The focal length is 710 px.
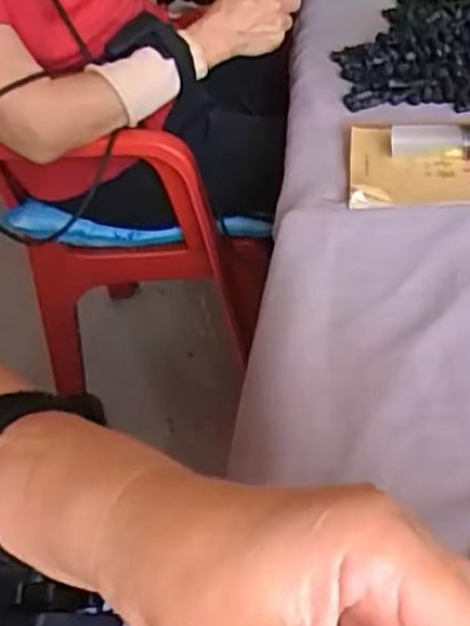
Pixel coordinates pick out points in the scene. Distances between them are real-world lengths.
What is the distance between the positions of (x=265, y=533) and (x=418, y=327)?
0.249 metres

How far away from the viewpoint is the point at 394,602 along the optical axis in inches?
7.21

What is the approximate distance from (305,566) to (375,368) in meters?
0.223

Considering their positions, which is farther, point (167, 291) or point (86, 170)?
point (167, 291)

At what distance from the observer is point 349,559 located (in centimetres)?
18.7

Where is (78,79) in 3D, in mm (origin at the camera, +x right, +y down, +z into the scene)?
(-152, -236, 728)

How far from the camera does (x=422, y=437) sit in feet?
1.193

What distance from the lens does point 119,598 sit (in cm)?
21.5

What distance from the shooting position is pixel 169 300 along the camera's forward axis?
1404mm

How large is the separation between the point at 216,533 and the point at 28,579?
10.9 centimetres

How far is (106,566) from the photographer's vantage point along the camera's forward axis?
0.224 meters

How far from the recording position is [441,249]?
1.544 ft

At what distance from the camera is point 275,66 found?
0.836 m

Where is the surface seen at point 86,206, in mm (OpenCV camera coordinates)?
(-179, -135, 913)

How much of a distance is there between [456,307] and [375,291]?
0.053m

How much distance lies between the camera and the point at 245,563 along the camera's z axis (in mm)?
196

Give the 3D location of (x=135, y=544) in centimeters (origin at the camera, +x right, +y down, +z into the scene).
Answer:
(-2.7, 6.6, 21.8)

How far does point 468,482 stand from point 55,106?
55.3 centimetres

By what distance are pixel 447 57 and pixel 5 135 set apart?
18.13 inches
